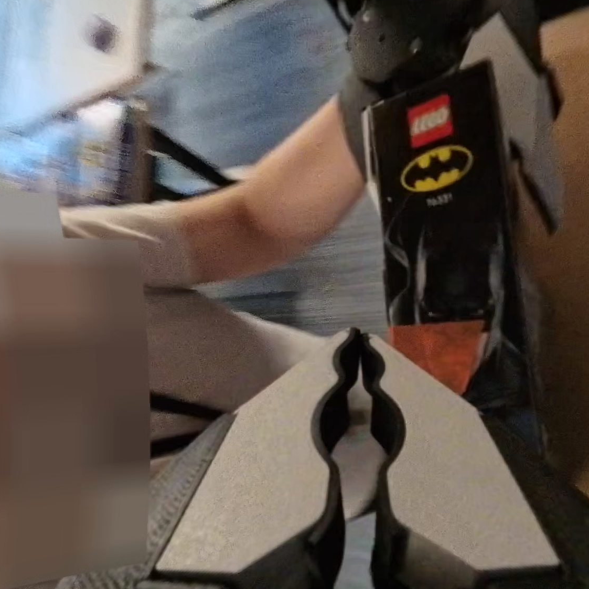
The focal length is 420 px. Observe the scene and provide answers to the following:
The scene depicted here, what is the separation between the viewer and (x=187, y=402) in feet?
1.520

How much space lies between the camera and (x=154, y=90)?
291.5 centimetres

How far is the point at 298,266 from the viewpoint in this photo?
6.627 ft

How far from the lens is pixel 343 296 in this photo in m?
1.845

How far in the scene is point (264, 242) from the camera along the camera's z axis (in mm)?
495

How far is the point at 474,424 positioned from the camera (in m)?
0.084

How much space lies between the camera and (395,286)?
14.6 cm

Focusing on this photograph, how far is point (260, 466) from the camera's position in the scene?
0.080 meters

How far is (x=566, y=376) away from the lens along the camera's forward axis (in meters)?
0.318

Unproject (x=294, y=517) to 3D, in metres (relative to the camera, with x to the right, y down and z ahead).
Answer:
(0.000, 0.038, 0.067)

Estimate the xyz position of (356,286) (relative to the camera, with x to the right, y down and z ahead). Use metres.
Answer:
(0.274, -0.025, 1.821)
